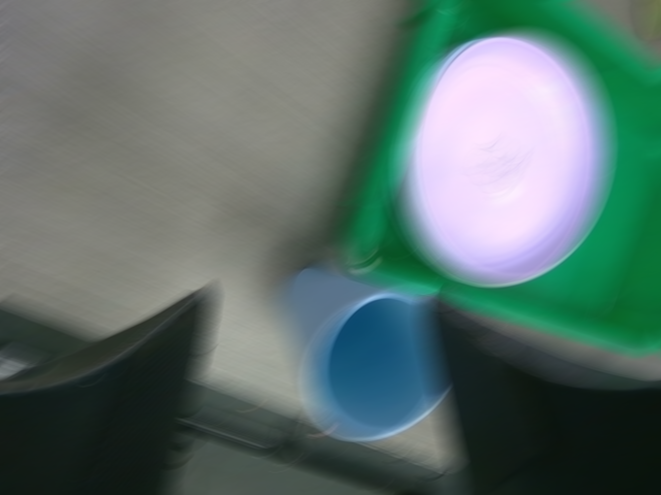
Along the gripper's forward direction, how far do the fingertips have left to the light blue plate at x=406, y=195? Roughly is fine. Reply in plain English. Around 14 centimetres to go.
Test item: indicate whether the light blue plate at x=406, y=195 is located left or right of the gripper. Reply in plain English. The answer is right.
